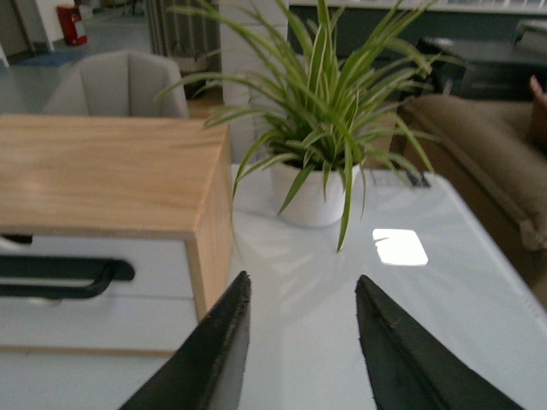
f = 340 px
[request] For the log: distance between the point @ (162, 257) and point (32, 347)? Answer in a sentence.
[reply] It's about 240 millimeters.
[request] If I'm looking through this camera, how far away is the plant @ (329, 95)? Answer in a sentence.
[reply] That's 520 millimeters.
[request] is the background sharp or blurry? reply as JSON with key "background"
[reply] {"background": "blurry"}
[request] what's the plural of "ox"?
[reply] oxen
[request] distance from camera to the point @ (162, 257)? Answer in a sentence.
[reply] Its depth is about 316 millimeters.
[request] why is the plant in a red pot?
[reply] It isn't, the pot is white.
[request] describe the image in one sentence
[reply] A robot gripper's dark fingers point over a white tabletop with a leafy potted plant and a wood-topped box with a dark handle, with chairs and a brown sofa-like seat behind.
